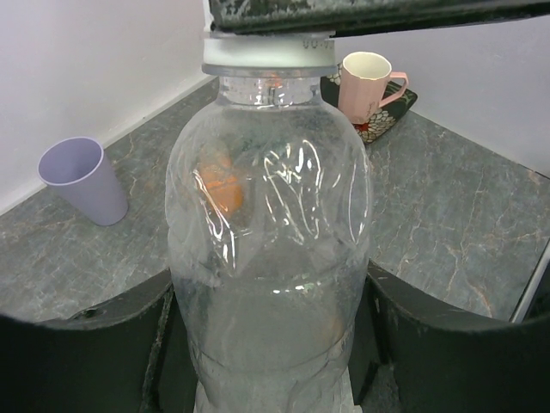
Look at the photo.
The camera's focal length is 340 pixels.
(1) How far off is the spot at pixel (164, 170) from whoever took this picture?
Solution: It's roughly 60.8 cm from the lens.
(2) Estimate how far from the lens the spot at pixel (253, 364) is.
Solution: About 7.9 cm.
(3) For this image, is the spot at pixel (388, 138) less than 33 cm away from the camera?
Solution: no
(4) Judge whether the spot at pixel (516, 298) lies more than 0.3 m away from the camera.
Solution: yes
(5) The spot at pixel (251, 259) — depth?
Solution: Roughly 7.0 cm from the viewpoint.
